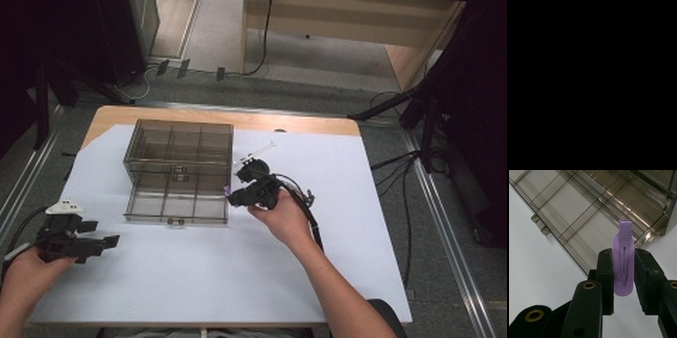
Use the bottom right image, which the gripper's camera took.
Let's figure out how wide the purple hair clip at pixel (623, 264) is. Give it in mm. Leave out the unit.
12
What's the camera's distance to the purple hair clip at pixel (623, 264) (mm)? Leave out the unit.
92
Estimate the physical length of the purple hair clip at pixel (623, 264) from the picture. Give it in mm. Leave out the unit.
47
